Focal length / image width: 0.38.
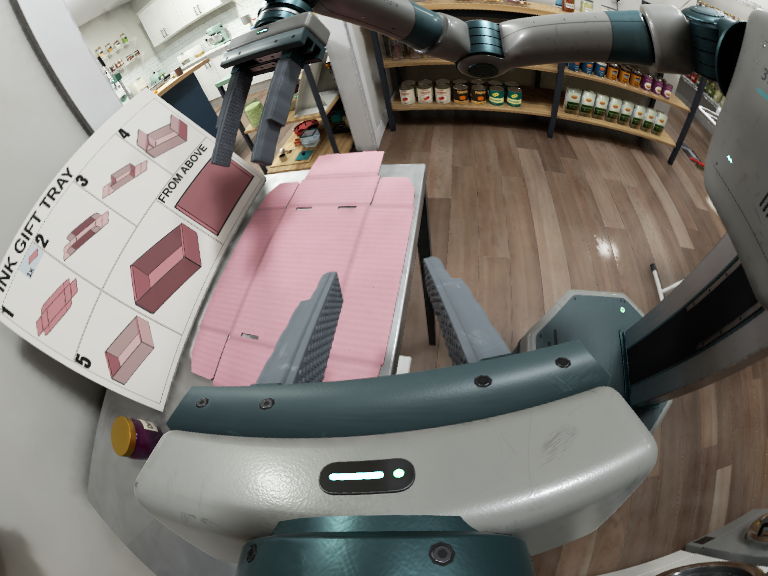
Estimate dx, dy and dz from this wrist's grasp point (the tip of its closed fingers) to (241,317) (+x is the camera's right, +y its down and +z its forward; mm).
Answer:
(-177, 42, 126)

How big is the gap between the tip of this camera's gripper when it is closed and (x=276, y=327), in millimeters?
172

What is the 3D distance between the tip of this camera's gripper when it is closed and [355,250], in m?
0.154

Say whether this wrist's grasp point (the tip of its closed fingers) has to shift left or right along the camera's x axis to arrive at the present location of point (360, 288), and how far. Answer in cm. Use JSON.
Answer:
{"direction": "left", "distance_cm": 2.5}

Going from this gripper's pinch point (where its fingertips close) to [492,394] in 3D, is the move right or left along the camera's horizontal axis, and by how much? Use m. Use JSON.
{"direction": "right", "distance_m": 0.027}

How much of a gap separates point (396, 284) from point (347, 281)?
57mm

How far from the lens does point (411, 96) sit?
1677 mm

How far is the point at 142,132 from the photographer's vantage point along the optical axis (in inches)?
11.73

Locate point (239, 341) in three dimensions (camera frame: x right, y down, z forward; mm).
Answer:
(-173, 64, 317)

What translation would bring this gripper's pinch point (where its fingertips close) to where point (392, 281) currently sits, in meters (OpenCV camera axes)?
(0.010, -0.002, 0.113)

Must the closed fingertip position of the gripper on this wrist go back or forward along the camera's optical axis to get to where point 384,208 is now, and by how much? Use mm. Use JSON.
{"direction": "forward", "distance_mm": 173}

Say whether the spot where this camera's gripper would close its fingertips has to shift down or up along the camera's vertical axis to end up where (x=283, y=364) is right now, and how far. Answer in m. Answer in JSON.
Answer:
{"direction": "down", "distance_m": 0.035}

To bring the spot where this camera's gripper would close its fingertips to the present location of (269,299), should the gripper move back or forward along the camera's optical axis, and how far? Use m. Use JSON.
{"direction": "forward", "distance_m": 0.131}

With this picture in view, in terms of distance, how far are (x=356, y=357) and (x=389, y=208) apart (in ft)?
0.664

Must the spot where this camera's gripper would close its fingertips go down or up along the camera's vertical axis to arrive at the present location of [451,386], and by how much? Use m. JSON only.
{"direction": "down", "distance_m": 0.031}

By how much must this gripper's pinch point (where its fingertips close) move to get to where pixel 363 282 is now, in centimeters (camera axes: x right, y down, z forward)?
(-2.2, -0.1, 11.9)

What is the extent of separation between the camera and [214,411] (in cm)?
7.0

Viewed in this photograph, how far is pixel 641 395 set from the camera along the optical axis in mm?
533

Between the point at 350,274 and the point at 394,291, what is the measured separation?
0.058m

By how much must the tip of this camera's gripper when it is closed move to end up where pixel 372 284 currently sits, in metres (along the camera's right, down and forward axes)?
(-0.012, 0.002, 0.116)
